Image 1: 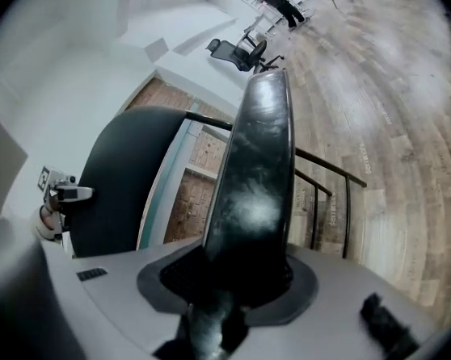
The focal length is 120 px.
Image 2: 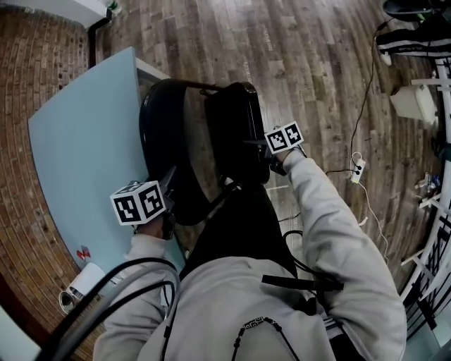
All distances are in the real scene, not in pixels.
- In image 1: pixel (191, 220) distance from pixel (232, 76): 240.5 cm
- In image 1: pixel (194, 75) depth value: 119.2 cm
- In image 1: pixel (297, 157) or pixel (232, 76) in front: pixel (297, 157)
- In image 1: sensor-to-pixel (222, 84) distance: 138.1 cm
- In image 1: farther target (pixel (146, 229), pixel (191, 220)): pixel (191, 220)
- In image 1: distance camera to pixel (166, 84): 120.9 cm
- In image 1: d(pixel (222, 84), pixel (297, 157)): 139.1 cm
